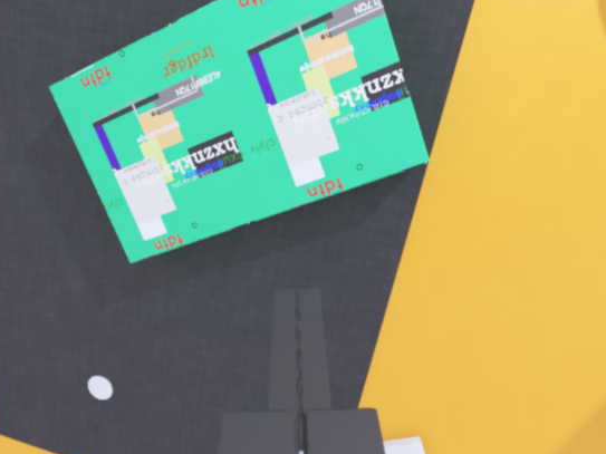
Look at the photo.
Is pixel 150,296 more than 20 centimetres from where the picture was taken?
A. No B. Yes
B
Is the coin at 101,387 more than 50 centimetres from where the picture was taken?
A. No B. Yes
A
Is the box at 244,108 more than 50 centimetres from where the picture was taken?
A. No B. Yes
A
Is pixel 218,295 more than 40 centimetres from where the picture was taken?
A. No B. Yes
A
